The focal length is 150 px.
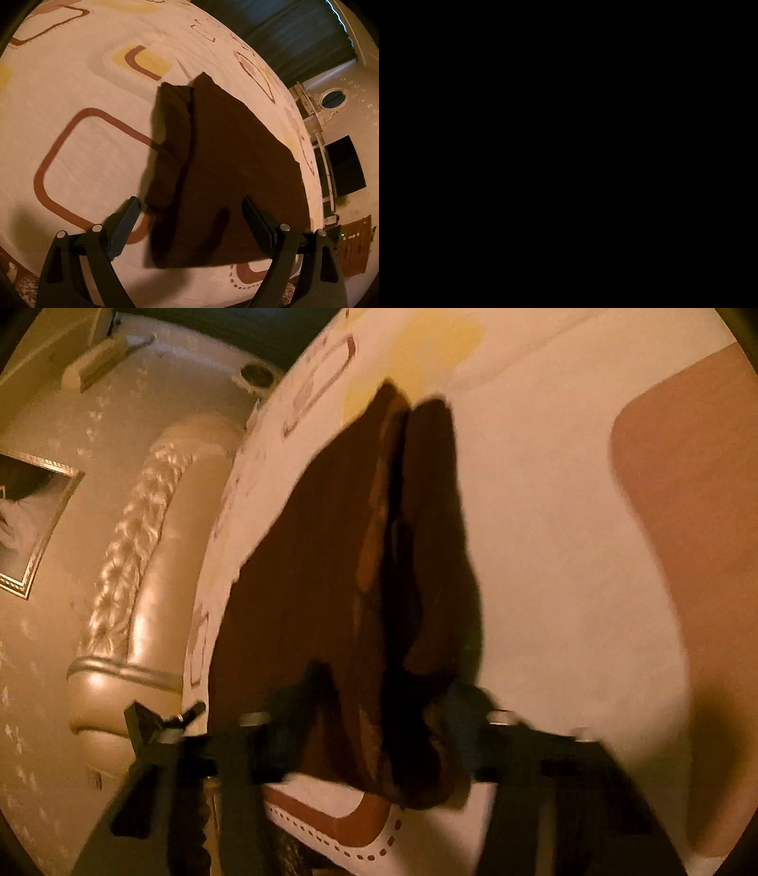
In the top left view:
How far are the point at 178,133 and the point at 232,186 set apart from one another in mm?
85

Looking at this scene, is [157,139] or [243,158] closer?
[157,139]

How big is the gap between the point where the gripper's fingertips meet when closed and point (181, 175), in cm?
2.1

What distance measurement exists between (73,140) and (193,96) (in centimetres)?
15.1

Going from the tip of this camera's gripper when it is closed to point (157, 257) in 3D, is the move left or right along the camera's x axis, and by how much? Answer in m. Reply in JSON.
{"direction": "left", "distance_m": 0.027}

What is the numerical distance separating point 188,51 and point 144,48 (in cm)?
10.9

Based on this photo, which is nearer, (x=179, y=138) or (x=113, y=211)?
(x=113, y=211)

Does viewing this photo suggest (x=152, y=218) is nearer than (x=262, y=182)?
Yes

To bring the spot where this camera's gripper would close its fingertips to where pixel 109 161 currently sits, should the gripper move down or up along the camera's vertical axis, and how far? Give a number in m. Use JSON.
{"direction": "up", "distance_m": 0.033}

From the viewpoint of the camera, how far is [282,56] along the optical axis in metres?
1.768

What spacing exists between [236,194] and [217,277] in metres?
0.099

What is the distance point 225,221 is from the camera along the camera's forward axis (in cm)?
13.7

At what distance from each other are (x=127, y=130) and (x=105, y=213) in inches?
2.89

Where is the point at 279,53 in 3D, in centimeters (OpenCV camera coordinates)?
(163.1, -191.6, 174.1)

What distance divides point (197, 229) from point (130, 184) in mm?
70

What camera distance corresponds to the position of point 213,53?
0.313 meters

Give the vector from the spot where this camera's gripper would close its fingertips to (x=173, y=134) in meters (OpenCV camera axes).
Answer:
(-0.016, -0.059, 0.013)

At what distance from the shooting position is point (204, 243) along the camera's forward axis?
0.389 feet

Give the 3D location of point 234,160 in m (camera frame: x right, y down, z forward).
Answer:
(0.055, 0.002, 0.176)

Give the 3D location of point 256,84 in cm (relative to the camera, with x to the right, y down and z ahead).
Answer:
(23.2, -25.7, 42.3)

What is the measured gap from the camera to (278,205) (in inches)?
8.22

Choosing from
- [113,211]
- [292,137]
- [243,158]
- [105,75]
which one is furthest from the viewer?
[292,137]

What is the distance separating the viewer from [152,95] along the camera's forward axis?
0.498ft

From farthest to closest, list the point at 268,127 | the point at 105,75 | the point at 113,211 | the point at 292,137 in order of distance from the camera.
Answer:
the point at 292,137, the point at 268,127, the point at 105,75, the point at 113,211

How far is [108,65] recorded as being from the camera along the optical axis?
131 millimetres

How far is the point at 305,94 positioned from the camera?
5.858 ft

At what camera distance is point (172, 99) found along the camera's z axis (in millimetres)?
159
